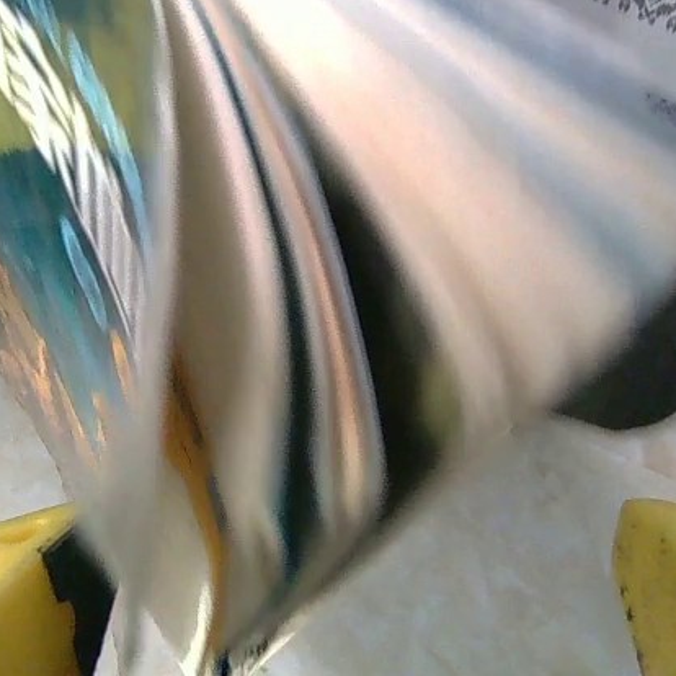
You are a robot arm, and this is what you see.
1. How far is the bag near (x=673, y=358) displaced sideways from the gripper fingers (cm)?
20.4 right
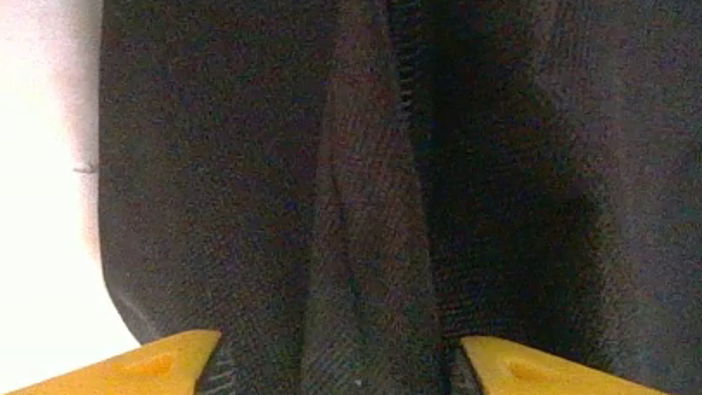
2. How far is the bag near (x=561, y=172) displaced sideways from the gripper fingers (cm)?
3.3 right
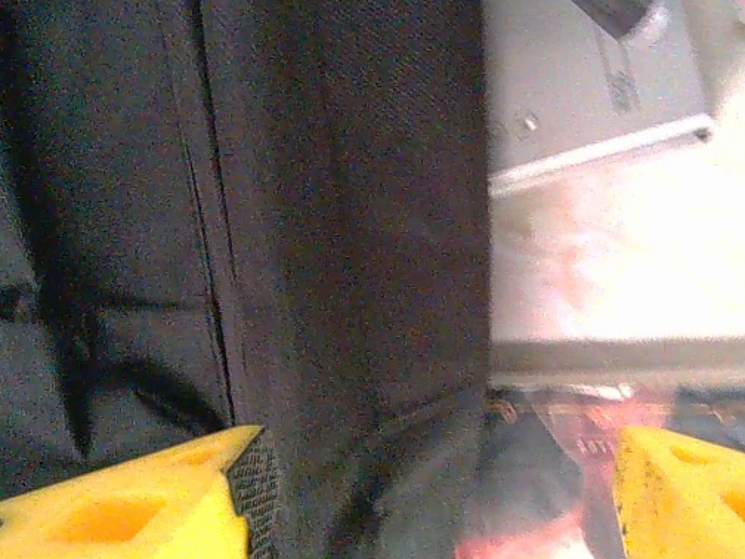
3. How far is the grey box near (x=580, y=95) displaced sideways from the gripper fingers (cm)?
3.8 right
